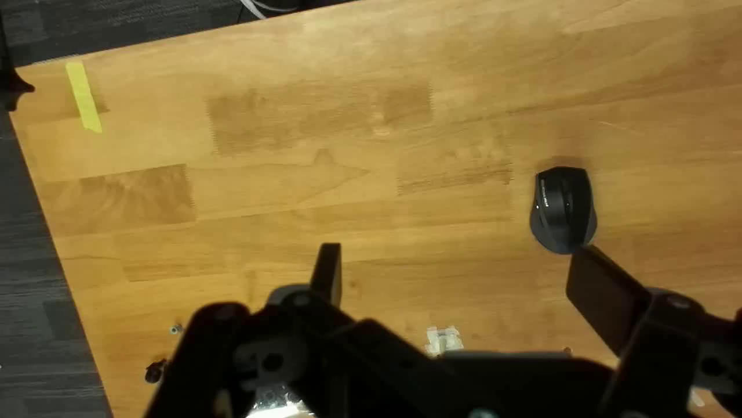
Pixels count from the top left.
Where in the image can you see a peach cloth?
Not in view.
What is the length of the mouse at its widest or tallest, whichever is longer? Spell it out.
Ten centimetres.
